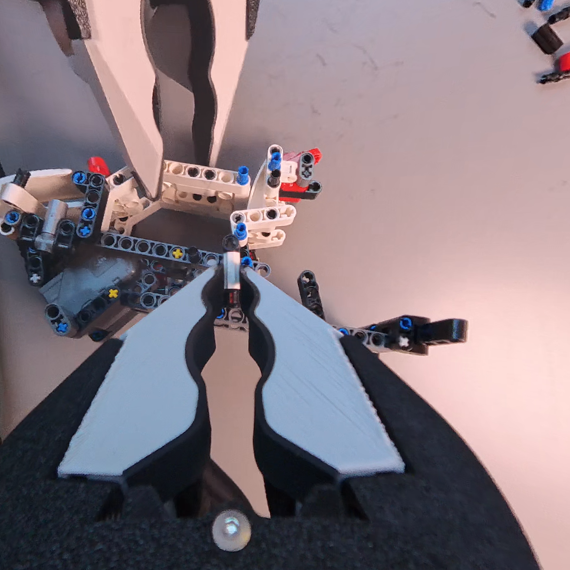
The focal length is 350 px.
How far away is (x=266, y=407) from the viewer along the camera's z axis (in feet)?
0.24

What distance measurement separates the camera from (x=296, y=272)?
22.6cm

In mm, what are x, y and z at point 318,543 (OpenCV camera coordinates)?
(4, 38, 49)

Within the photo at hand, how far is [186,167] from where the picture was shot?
0.554ft

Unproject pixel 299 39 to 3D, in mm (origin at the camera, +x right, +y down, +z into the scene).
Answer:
(4, -141, 217)

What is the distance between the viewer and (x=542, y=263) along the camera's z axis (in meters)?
0.25

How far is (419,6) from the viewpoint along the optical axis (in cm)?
22.6

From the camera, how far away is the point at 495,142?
23.9cm

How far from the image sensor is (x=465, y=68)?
233mm

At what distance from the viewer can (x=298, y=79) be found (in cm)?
21.8

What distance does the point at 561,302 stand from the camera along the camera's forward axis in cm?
25.3

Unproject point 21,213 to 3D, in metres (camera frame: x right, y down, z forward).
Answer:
(-0.118, -0.031, 0.140)

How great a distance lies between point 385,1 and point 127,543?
0.28m
